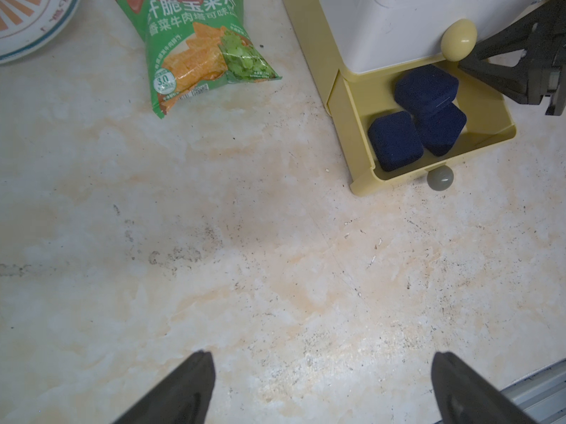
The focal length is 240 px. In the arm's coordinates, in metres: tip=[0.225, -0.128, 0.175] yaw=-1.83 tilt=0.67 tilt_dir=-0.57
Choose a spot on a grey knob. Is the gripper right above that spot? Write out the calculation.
Grey knob: pixel (440, 177)
Going straight down, the gripper lands at: (277, 300)
Error right in the picture ≈ 0.177 m
Error up in the picture ≈ 0.128 m
Picture right, in the arm's axes = (cos(yaw), sin(yaw)) = (cos(-1.83), sin(-1.83)) = (-0.256, -0.967)
Picture up, in the arm's axes = (-sin(yaw), cos(yaw)) = (0.967, -0.256)
Move = error right × picture right + error up × picture up = 0.177 × (-0.256, -0.967) + 0.128 × (0.967, -0.256) = (0.078, -0.204) m
Target = tip + move = (0.225, -0.128) + (0.078, -0.204) = (0.303, -0.332) m
Distance to move = √(0.078² + (-0.204)²) = 0.218 m
Lined up (within 0.02 m)? 0.218 ≥ 0.02, so no
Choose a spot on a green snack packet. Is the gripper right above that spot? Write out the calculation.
Green snack packet: pixel (202, 53)
Going straight down, the gripper lands at: (277, 300)
Error right in the picture ≈ -0.078 m
Error up in the picture ≈ 0.213 m
Picture right, in the arm's axes = (cos(yaw), sin(yaw)) = (cos(-1.83), sin(-1.83)) = (-0.256, -0.967)
Picture up, in the arm's axes = (-sin(yaw), cos(yaw)) = (0.967, -0.256)
Move = error right × picture right + error up × picture up = -0.078 × (-0.256, -0.967) + 0.213 × (0.967, -0.256) = (0.226, 0.021) m
Target = tip + move = (0.225, -0.128) + (0.226, 0.021) = (0.451, -0.107) m
Distance to move = √(0.226² + 0.021²) = 0.227 m
Lined up (within 0.02 m)? 0.227 ≥ 0.02, so no
